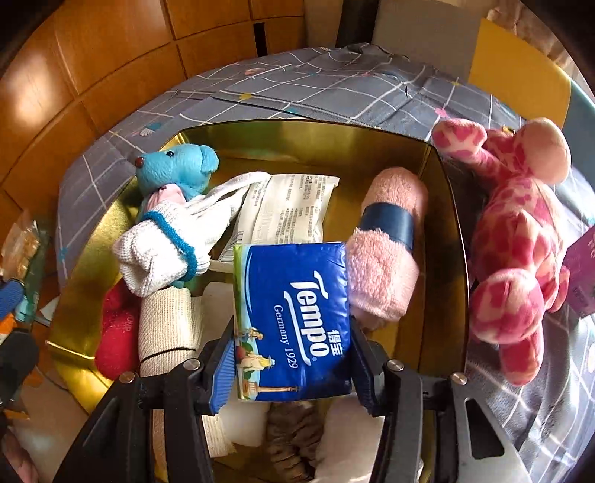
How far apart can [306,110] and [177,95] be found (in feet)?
1.39

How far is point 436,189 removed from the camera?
0.14 m

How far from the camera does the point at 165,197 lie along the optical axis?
160 mm

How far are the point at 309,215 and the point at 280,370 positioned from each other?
0.10 metres

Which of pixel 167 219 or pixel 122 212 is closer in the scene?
pixel 167 219

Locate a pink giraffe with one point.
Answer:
(517, 238)

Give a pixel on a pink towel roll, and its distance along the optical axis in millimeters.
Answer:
[387, 253], 118 millimeters

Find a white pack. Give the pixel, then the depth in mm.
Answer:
(286, 212), 152 mm

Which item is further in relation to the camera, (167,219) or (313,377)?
(167,219)

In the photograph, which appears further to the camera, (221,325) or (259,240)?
(259,240)

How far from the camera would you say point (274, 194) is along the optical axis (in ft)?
0.53

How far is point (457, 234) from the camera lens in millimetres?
112

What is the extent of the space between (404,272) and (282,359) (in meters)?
0.08

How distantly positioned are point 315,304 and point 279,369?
0.03 metres

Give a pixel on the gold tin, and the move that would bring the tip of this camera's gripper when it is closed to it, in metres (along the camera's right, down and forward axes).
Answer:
[452, 238], offset (0.098, -0.050, -0.013)

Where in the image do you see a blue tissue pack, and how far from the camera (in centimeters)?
(294, 316), 9.5 centimeters

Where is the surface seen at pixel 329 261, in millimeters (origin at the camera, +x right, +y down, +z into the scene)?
(16, 1, 102)

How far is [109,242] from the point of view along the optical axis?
0.549 ft

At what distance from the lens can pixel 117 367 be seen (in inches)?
4.08

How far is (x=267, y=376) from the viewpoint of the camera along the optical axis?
3.51 inches

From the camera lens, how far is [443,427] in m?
0.05

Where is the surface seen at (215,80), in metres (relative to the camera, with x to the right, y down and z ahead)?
(-0.204, -0.477, 0.441)

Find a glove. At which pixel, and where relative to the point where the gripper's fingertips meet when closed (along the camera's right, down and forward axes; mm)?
(167,245), offset (-69, -44, -18)
